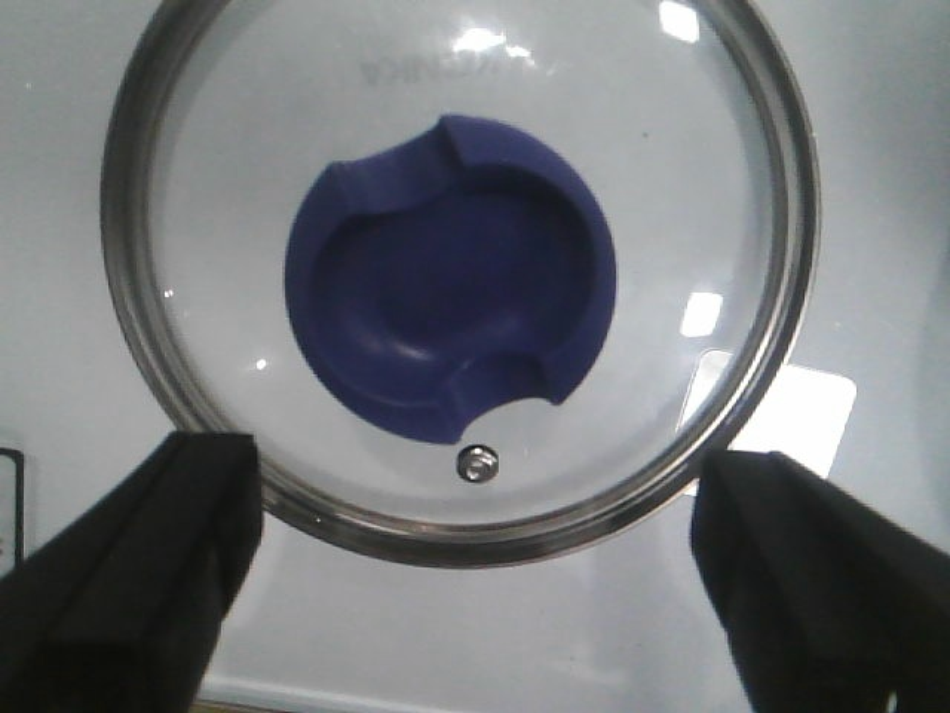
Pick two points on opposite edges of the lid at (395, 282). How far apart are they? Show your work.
True size ≈ 17.6 cm
Edges: (110, 282), (808, 282)
Apparent size = 808 - 110 = 698 px
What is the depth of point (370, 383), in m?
0.140
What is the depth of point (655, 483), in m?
0.197
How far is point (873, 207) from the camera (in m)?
0.188
